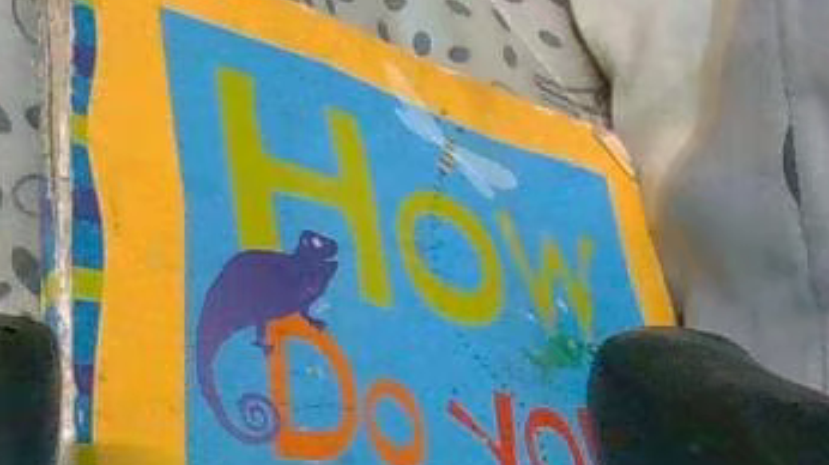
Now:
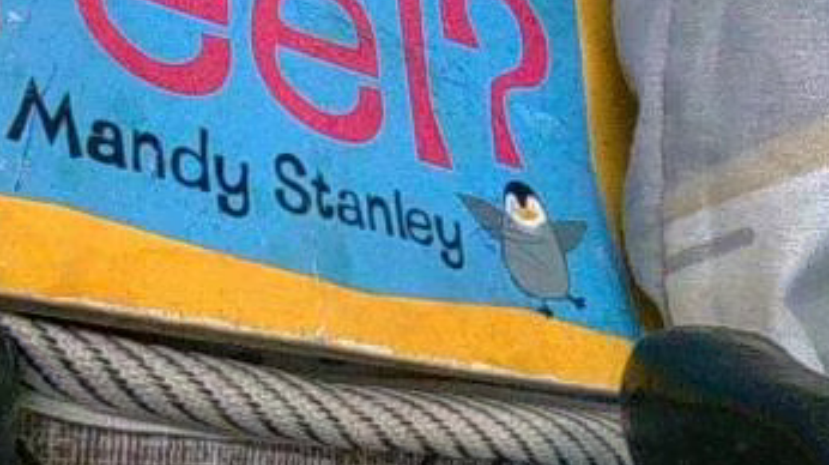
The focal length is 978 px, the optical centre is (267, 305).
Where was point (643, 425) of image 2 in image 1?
on the gripper
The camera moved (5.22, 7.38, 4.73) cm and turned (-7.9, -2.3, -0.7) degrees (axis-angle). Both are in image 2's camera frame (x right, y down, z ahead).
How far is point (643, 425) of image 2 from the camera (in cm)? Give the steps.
Same point in image 1: it moves with the camera, so can't triangulate
Depth ≈ 9.9 cm
